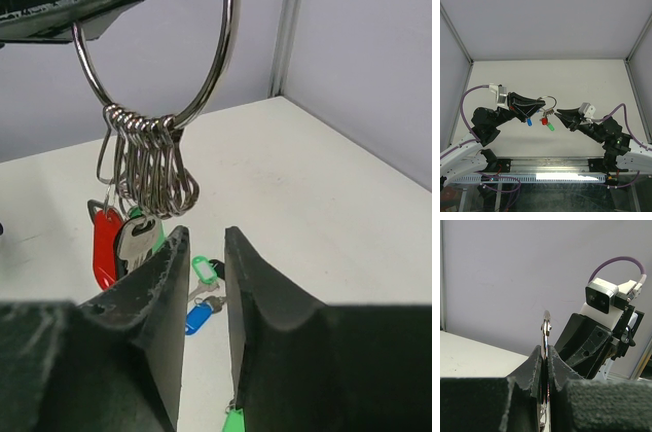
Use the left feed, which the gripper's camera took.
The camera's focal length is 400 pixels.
<question>how much further forward from the gripper tips to the silver key at (x=136, y=239)
Measure in inches.</question>
<answer>0.6 in</answer>
<question>Measure the sideways offset of the silver key at (x=136, y=239) from the jaws. Measure in inches.</question>
<answer>Left 1.3 in</answer>
